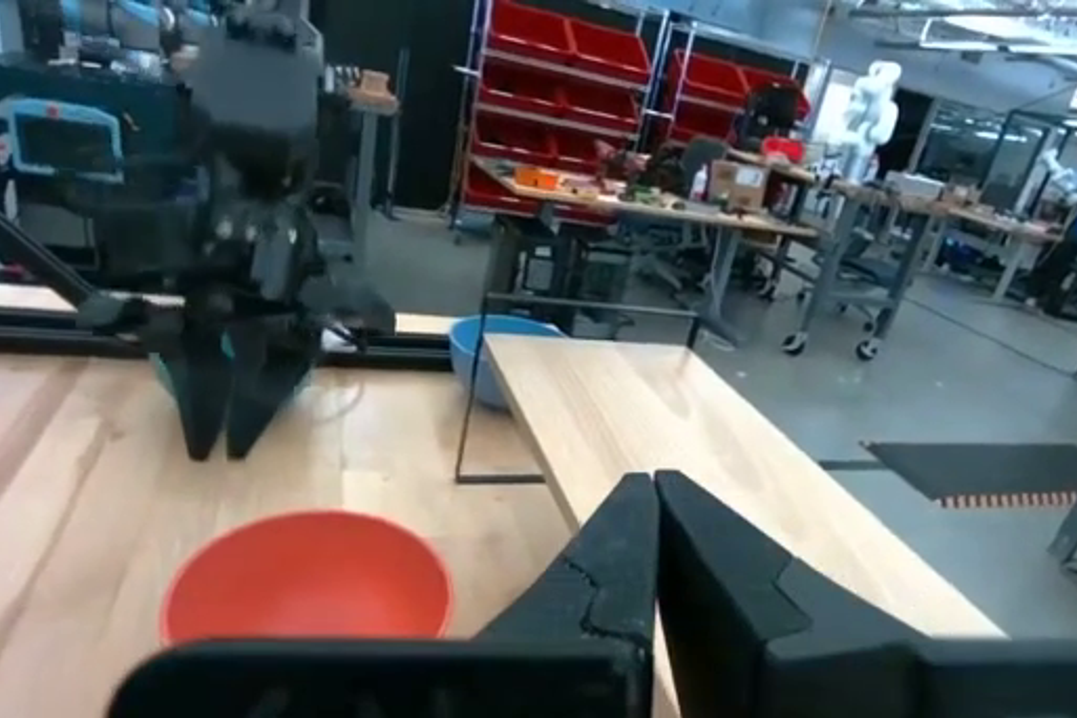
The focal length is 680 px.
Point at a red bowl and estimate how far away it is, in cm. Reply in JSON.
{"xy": [315, 574], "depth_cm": 42.6}
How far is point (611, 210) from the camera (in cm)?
318.2
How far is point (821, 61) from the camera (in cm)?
487.9
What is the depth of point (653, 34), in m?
4.611
